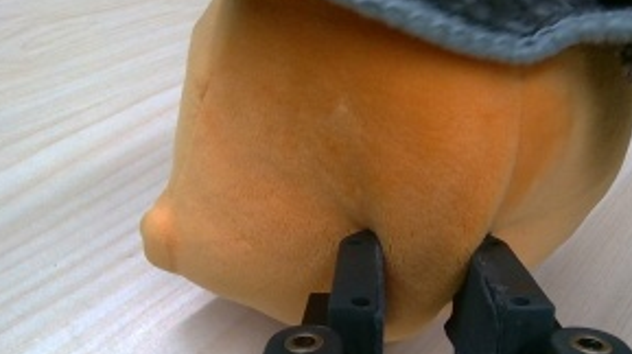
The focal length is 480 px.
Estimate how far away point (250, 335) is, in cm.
15.6
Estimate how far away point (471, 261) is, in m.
0.092
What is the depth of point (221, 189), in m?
0.111
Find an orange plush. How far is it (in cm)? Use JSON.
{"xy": [357, 130], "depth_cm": 9.7}
